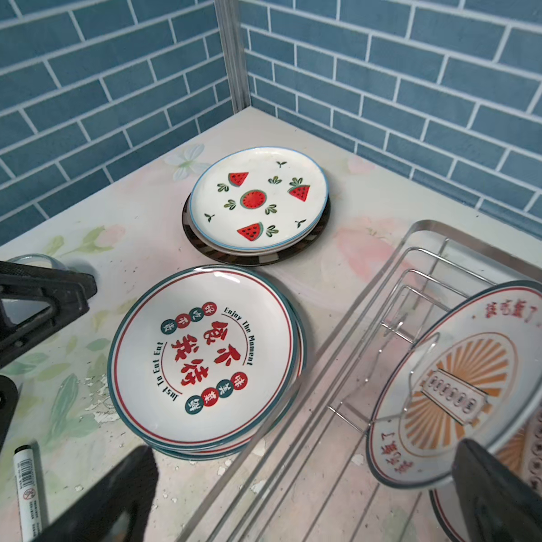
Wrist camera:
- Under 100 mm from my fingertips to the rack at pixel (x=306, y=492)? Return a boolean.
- false
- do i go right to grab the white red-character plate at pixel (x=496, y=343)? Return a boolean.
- true
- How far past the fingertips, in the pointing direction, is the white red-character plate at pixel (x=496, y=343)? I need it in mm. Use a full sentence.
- The axial distance from the jaws to the white red-character plate at pixel (x=496, y=343) is 129 mm.
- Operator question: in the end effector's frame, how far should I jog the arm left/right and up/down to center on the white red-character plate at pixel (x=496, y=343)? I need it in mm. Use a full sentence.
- To line the gripper up with the white red-character plate at pixel (x=496, y=343) in its own frame, it should move 154 mm to the right and 57 mm down.
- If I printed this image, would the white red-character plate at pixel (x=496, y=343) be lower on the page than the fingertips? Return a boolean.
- False.
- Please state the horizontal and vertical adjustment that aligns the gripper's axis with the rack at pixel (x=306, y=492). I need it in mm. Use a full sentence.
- In the end effector's frame, pointing the fingers straight at the rack at pixel (x=306, y=492) calls for a shift of 8 mm to the right and 202 mm down.
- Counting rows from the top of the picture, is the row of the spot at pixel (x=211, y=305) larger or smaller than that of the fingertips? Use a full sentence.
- The row number is smaller for the spot at pixel (x=211, y=305).
